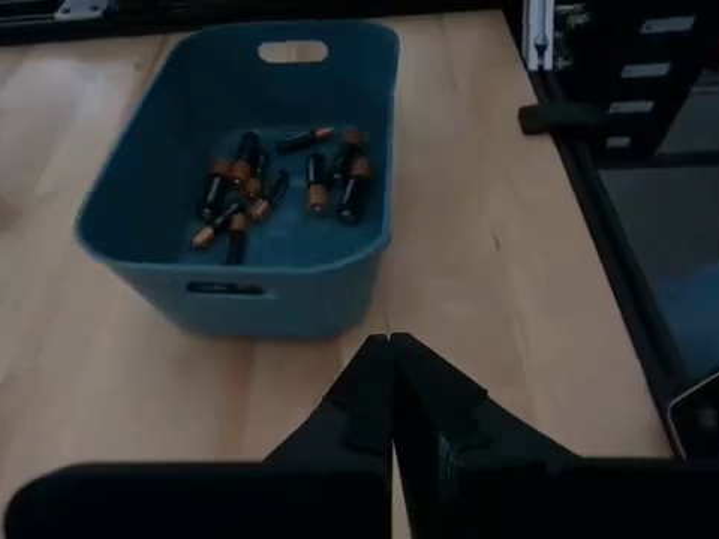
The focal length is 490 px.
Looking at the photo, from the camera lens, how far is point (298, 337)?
25.5 cm

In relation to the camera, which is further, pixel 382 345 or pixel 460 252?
pixel 460 252

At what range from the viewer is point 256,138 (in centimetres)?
36.0

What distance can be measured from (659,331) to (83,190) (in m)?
0.38

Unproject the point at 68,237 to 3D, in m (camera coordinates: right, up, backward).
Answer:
(-0.197, 0.022, -0.318)

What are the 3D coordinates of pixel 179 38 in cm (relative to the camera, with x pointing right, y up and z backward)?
(-18.0, 23.1, -47.5)

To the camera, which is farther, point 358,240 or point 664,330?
point 358,240

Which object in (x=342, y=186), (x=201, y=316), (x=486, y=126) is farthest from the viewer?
(x=486, y=126)

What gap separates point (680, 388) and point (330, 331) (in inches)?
6.49

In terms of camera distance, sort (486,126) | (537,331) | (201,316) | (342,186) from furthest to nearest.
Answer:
(486,126)
(342,186)
(537,331)
(201,316)

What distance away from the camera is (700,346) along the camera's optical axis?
26.2cm

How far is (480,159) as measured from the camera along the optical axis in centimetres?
34.3

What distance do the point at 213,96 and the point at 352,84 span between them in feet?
0.34

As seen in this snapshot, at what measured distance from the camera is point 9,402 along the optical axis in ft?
0.81

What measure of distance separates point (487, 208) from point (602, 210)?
70mm

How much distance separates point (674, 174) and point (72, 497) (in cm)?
154.8

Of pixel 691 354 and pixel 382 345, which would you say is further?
pixel 691 354

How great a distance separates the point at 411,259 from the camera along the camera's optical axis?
292 millimetres

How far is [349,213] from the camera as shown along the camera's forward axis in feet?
1.01

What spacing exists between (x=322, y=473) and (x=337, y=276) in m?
0.17

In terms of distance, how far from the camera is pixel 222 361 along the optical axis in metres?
0.26

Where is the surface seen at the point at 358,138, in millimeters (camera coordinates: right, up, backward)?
(-1, 94, -348)

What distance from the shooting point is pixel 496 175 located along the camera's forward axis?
0.33 metres
